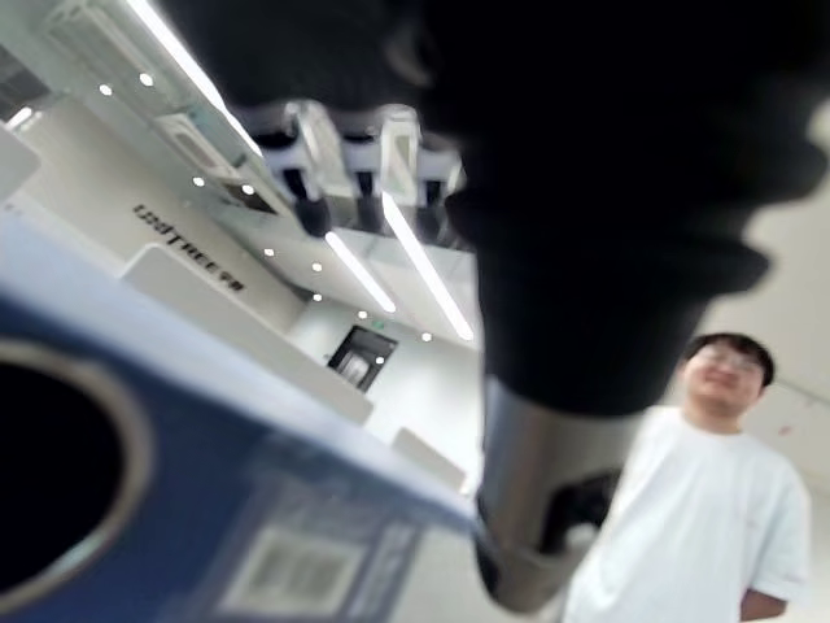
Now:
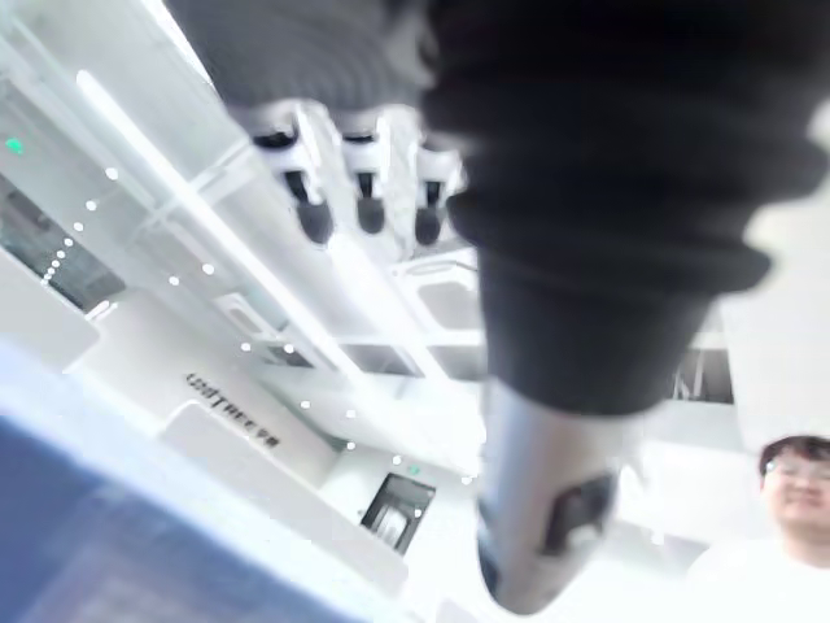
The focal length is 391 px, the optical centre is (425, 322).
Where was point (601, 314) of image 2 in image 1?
on the gripper
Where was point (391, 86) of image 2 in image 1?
on the gripper
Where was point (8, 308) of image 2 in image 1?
out of view
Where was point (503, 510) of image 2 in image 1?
on the gripper
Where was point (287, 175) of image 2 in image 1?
on the gripper
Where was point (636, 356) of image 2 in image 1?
on the gripper
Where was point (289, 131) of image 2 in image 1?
on the gripper
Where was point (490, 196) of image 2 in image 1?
on the gripper
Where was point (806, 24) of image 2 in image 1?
on the gripper
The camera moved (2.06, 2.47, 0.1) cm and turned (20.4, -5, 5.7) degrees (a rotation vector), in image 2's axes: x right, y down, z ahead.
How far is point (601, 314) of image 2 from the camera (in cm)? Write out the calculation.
In image 1: it moves with the camera, so can't triangulate
Estimated depth ≈ 4.6 cm
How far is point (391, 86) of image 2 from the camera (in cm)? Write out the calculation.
In image 1: it moves with the camera, so can't triangulate
Estimated depth ≈ 5.4 cm
